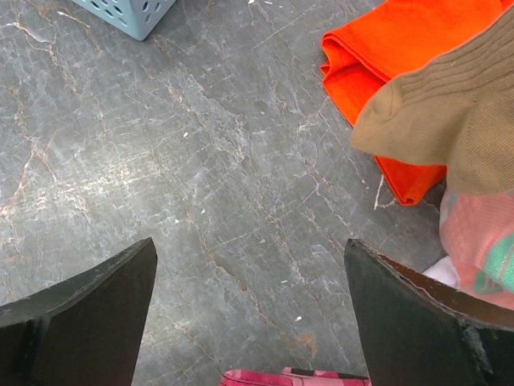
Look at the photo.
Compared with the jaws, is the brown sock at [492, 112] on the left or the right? Right
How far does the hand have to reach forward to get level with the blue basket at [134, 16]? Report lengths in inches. About 9.3 inches
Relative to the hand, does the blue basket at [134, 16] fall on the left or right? Left
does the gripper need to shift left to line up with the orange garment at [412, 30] Nope
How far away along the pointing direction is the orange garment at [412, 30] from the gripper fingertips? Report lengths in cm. About 27.1 centimetres
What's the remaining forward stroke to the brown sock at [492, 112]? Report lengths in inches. About 2.2 inches
